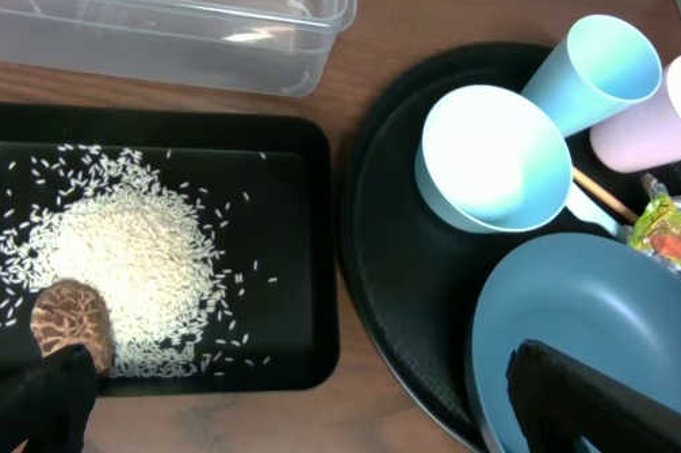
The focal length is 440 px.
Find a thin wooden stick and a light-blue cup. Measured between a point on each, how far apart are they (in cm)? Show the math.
Thin wooden stick: pixel (581, 177), depth ≈ 37.7 cm
Light-blue cup: pixel (600, 49), depth ≈ 34.9 cm
Gap in the image plane ≈ 10.1 cm
Depth gap = 37.7 - 34.9 = 2.8 cm
Straight-line distance = √(gap in the image plane² + depth gap²) = √(10.1² + 2.8²) = 10.5 cm
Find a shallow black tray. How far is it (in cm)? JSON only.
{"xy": [419, 264], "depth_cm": 33.7}
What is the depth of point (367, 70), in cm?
39.5
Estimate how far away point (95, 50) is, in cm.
32.4
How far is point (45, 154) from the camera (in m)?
0.32
